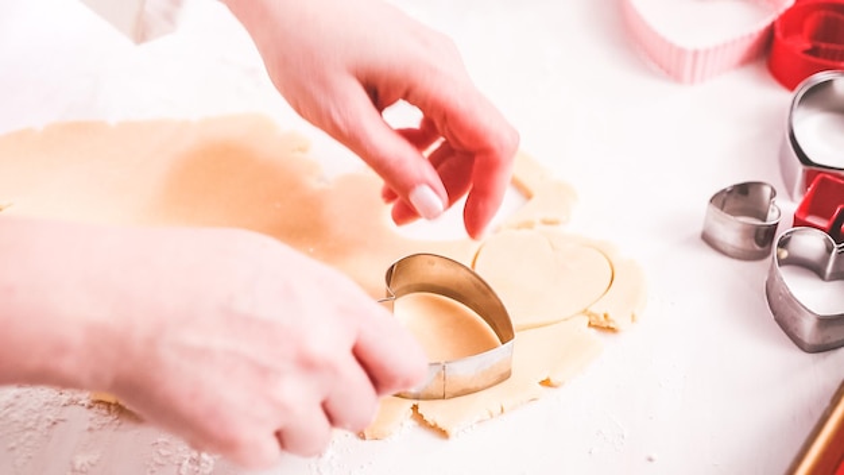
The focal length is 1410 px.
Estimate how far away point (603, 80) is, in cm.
83.5
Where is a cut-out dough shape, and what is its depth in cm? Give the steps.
Location: (542, 275)
Endpoints: (475, 262), (608, 288)
Apparent size = √((608 - 475)² + (288 - 262)²) = 136 px
Physical size ≈ 6.8 cm
Depth = focal length · physical size / apparent size = 1410 · 6.8 / 136 = 70.5 cm
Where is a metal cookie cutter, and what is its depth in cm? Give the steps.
Location: (472, 298)
Endpoints: (425, 254), (483, 387)
Apparent size = √((483 - 425)² + (387 - 254)²) = 145 px
Physical size ≈ 7.0 cm
Depth = focal length · physical size / apparent size = 1410 · 7.0 / 145 = 68.1 cm
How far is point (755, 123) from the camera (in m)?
0.80
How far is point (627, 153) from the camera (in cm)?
78.3
